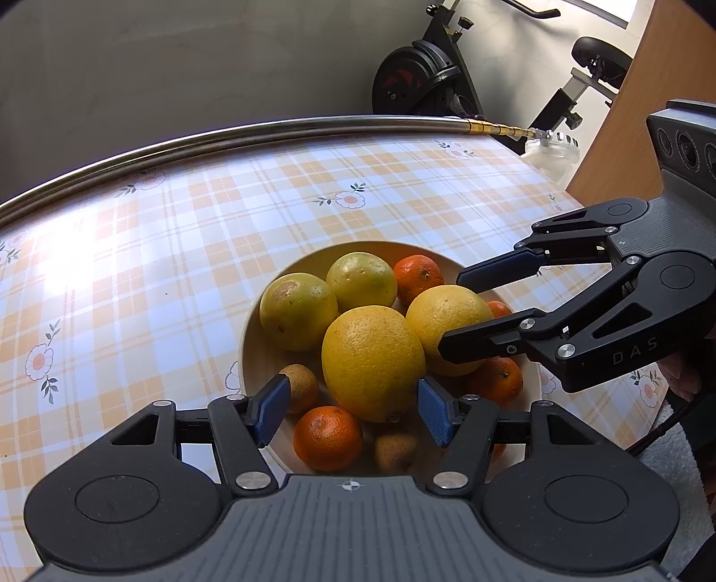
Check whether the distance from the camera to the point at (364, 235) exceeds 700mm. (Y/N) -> N
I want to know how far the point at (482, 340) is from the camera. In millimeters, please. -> 150
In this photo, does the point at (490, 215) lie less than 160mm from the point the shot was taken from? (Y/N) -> N
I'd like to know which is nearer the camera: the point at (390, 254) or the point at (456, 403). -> point at (456, 403)
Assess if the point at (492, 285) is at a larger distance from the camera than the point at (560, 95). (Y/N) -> N
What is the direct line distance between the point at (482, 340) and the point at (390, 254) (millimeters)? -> 125
